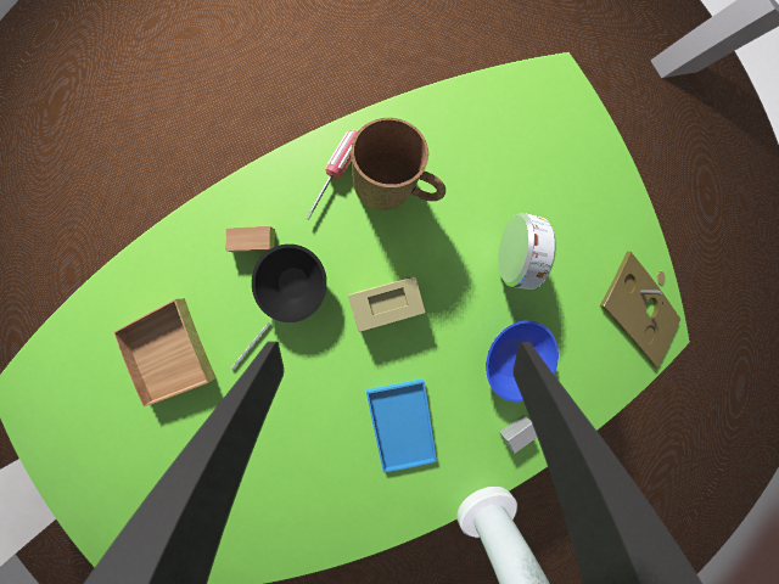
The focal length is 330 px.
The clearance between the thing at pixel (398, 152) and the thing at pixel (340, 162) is 9 mm.
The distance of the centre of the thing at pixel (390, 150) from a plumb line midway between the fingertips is 148 mm.
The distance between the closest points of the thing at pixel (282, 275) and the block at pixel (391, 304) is 23 mm.
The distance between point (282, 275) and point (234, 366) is 129 mm.
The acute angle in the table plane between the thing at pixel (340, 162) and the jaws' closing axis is 63 deg.
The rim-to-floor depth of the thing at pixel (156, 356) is 23 mm.
